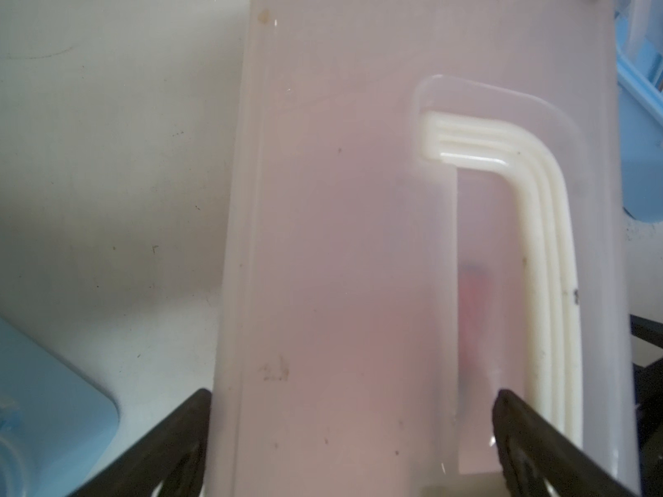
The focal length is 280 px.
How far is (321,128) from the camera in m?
0.093

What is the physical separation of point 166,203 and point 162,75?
0.329ft

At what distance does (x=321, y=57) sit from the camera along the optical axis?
9.5 centimetres

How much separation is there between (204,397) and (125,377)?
163 mm

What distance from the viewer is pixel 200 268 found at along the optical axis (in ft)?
0.717

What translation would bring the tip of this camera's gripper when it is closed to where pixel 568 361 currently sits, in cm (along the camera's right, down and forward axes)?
(6.6, -1.7, -1.4)

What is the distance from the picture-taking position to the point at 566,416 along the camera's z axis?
0.080 metres

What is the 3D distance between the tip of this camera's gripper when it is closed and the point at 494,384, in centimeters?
5.0

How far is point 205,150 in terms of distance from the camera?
0.752ft

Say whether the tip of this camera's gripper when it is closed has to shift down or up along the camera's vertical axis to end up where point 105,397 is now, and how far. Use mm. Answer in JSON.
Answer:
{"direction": "down", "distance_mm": 48}

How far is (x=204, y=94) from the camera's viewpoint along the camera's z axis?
0.770ft

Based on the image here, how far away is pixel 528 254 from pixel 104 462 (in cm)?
28.5

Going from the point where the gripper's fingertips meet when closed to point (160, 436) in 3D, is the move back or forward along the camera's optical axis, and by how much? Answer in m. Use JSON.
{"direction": "back", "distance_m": 0.020}

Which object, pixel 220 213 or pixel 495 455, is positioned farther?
pixel 220 213

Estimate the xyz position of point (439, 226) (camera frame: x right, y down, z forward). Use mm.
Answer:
(36, -7, 90)

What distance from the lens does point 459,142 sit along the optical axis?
88 mm

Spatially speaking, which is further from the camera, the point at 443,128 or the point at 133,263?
the point at 133,263

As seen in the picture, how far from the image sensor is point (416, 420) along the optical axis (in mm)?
87

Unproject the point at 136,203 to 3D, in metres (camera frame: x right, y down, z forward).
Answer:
(-0.146, -0.032, 0.224)

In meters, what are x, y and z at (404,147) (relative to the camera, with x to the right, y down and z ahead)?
(0.025, -0.032, 0.092)

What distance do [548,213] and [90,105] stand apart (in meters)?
0.311

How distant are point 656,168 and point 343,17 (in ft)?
0.786

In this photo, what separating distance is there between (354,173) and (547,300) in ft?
0.238

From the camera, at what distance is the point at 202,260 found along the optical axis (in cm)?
21.9

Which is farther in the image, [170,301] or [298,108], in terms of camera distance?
[170,301]
